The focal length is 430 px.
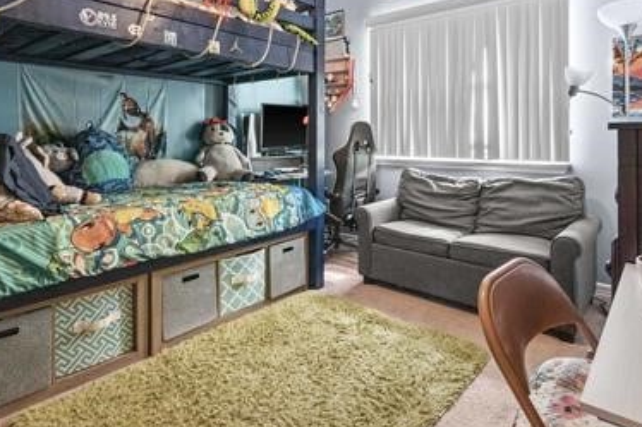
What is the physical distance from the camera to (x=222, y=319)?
107 inches

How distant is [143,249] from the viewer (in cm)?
222

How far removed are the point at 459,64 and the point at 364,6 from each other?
121 centimetres

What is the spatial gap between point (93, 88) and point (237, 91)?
4.41 feet

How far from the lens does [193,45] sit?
7.58 feet

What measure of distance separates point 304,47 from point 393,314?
1.94 meters

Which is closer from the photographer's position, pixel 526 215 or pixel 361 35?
pixel 526 215

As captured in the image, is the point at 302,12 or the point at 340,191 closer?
the point at 302,12

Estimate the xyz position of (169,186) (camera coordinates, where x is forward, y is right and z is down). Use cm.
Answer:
(331, -114, -22)

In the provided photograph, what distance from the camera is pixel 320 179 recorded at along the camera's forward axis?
3.38 meters

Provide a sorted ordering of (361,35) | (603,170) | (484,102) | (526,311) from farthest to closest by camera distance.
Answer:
(361,35), (484,102), (603,170), (526,311)

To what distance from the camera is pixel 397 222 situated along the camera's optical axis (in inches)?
140

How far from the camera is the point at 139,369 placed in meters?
2.17

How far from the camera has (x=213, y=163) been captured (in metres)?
3.59

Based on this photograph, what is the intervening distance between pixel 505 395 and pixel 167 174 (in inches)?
107

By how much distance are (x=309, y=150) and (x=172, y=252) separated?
142 cm

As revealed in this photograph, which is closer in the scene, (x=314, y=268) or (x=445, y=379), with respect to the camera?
(x=445, y=379)

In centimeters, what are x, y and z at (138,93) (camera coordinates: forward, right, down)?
(337, -142, -95)

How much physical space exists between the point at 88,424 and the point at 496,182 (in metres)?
2.89

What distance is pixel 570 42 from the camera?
2960 millimetres

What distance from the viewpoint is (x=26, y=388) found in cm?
192

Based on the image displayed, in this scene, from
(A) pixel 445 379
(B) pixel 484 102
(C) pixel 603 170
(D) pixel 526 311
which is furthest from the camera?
(B) pixel 484 102

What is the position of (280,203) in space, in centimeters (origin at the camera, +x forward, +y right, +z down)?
(297, -27, -8)
